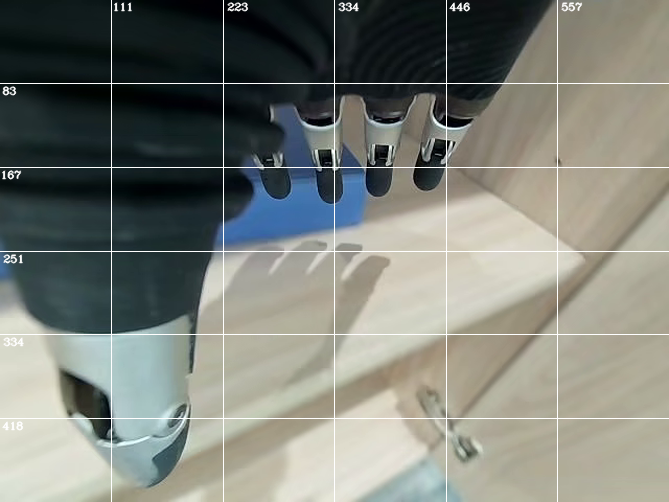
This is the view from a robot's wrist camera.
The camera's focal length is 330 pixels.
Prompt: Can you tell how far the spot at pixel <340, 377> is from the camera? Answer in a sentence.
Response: Relative to the camera, the spot at pixel <340, 377> sits at a depth of 147 millimetres.

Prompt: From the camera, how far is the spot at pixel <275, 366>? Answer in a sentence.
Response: The distance between the lens and the spot at pixel <275, 366> is 145 millimetres.

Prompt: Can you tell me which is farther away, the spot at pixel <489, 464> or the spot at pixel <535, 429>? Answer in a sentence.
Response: Out of the spot at pixel <489, 464> and the spot at pixel <535, 429>, the one further from the camera is the spot at pixel <489, 464>.

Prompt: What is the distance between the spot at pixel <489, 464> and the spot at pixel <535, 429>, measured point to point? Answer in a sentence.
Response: In the real scene, the spot at pixel <489, 464> and the spot at pixel <535, 429> are separated by 97 millimetres, point to point.

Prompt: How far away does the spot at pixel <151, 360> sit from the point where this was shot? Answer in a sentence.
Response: The camera sees the spot at pixel <151, 360> at a depth of 62 millimetres.

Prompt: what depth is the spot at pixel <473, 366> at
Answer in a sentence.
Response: The camera depth at the spot at pixel <473, 366> is 341 millimetres.

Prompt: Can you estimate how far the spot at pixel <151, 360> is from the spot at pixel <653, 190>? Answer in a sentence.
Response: Taking depth into account, the spot at pixel <653, 190> and the spot at pixel <151, 360> are 265 millimetres apart.

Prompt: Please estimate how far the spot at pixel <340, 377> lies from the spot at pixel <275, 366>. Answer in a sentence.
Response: The spot at pixel <340, 377> and the spot at pixel <275, 366> are 29 millimetres apart.

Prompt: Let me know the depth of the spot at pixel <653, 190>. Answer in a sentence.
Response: The spot at pixel <653, 190> has a depth from the camera of 189 millimetres.

